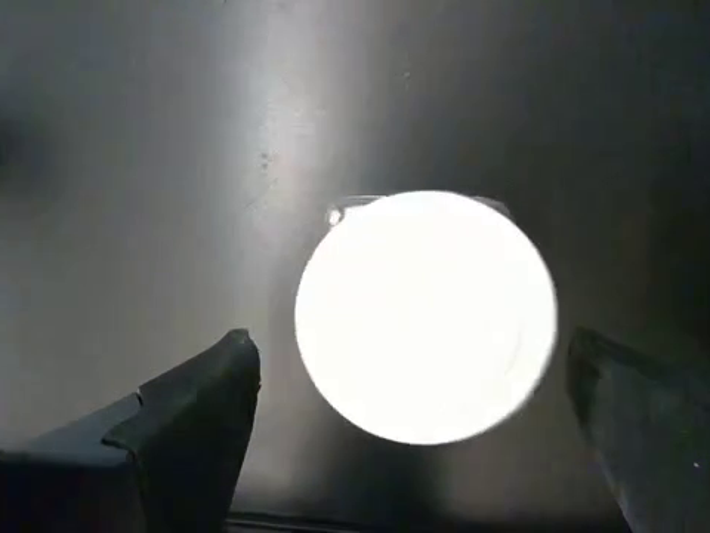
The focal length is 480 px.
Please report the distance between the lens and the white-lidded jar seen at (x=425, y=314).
81 mm
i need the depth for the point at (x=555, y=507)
198 mm
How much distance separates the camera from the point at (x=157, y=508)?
64 mm
